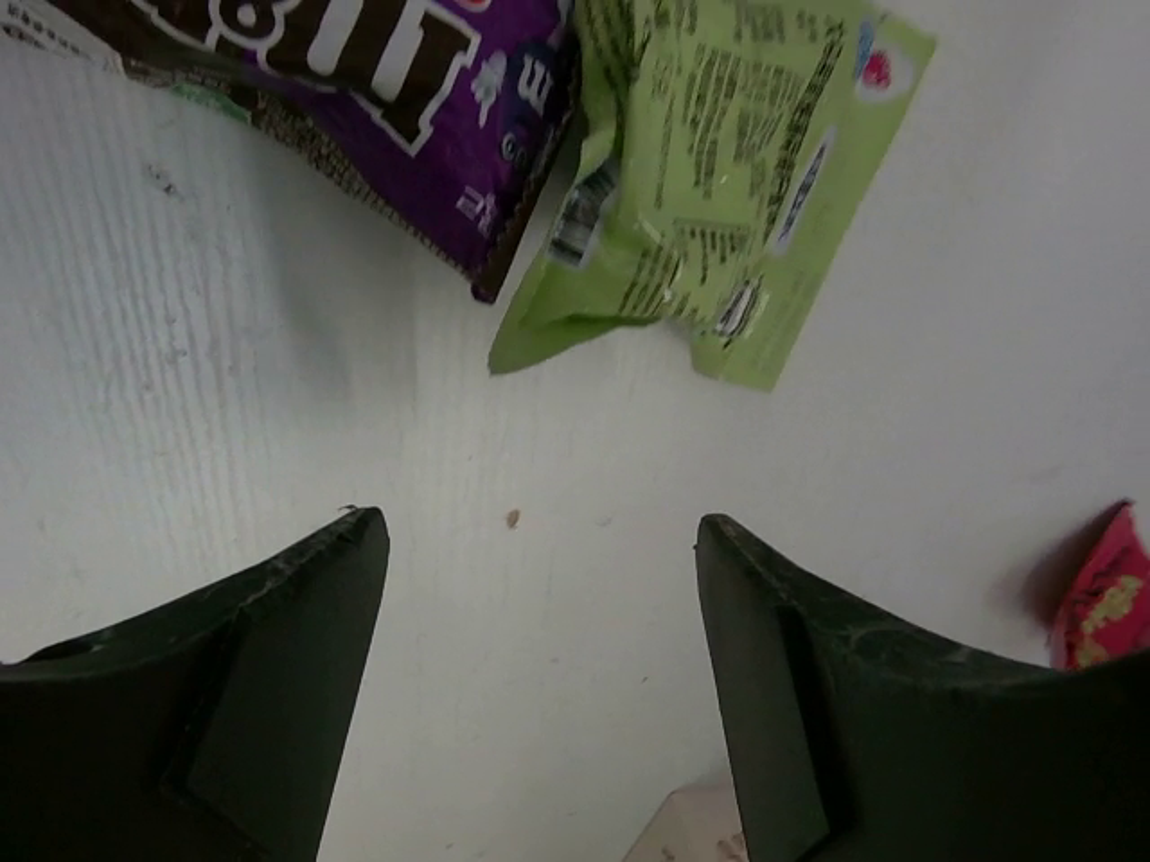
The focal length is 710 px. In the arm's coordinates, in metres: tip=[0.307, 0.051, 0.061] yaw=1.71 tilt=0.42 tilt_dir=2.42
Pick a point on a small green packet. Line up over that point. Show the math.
Small green packet: pixel (744, 121)
Going straight down, the gripper lands at: (487, 409)
Error right in the picture ≈ 0.051 m
Error up in the picture ≈ 0.071 m
Picture right, in the arm's axes = (cos(yaw), sin(yaw)) = (cos(1.71), sin(1.71)) = (-0.139, 0.990)
Picture up, in the arm's axes = (-sin(yaw), cos(yaw)) = (-0.990, -0.139)
Move = error right × picture right + error up × picture up = 0.051 × (-0.139, 0.990) + 0.071 × (-0.990, -0.139) = (-0.077, 0.041) m
New position = tip + move = (0.307, 0.051) + (-0.077, 0.041) = (0.230, 0.092) m
Length of the move = √((-0.077)² + 0.041²) = 0.087 m
Already lined up (within 0.02 m)? 0.087 ≥ 0.02, so no
